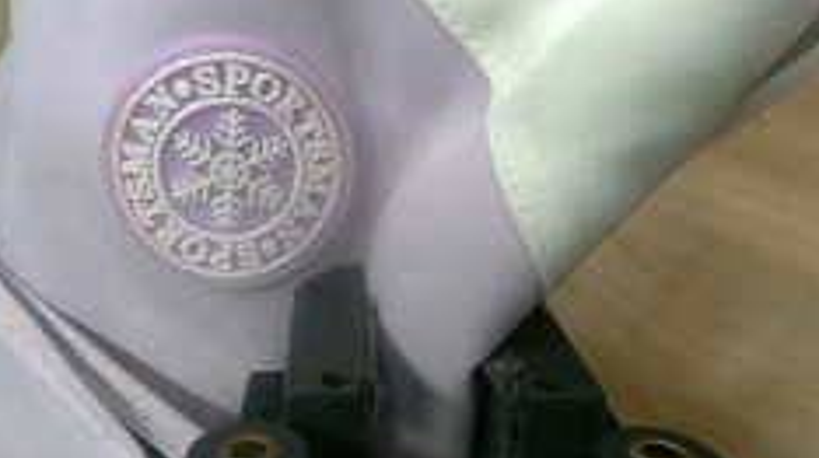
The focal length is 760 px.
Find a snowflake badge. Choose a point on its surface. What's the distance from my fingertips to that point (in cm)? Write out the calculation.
Where the fingertips would meet: at (394, 344), depth ≈ 11.2 cm
Snowflake badge: at (225, 131), depth ≈ 8.5 cm
Ahead = object depth - fingertip depth = 8.5 - 11.2 = -2.7 cm
Right of the fingertips ≈ -2.1 cm
Down from the fingertips ≈ -2.5 cm
Straight-line distance = √(ahead² + right² + down²) = √((-2.7)² + (-2.1)² + (-2.5)²) = 4.2 cm
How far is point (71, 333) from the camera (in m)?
0.089
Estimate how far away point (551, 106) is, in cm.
8.0
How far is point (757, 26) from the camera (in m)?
0.073
